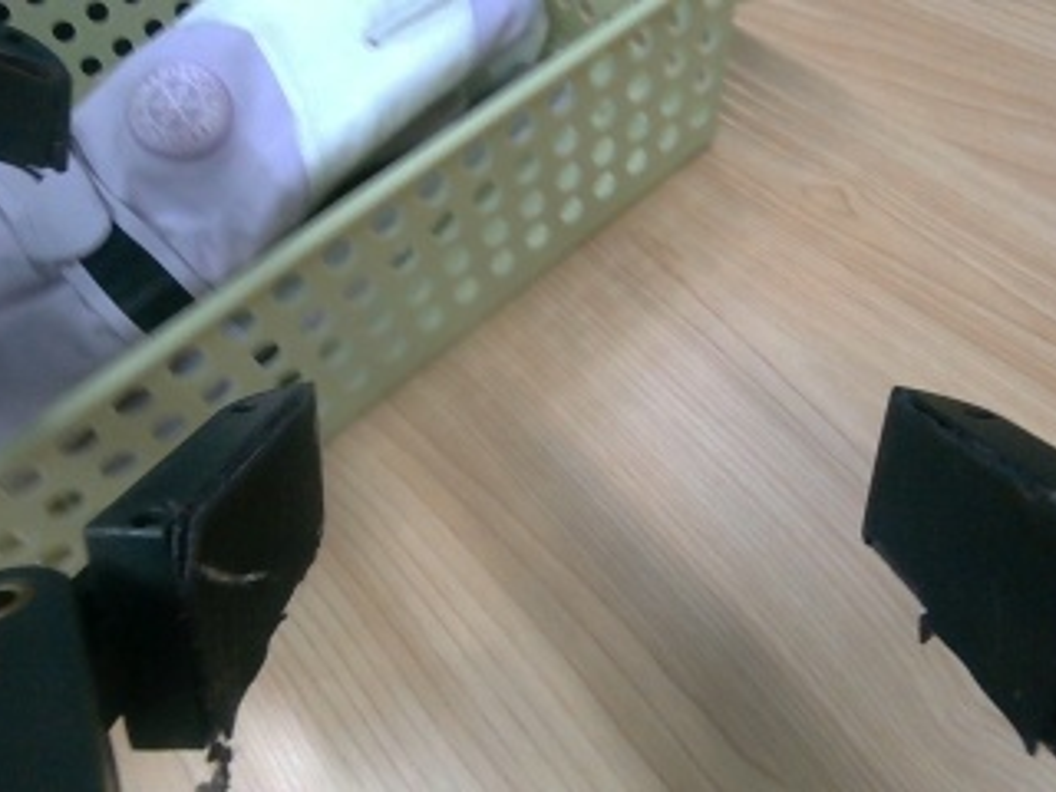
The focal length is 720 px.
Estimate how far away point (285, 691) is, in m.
0.20
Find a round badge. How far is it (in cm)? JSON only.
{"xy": [183, 103], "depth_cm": 21.4}
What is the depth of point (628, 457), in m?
0.22
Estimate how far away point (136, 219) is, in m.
0.20
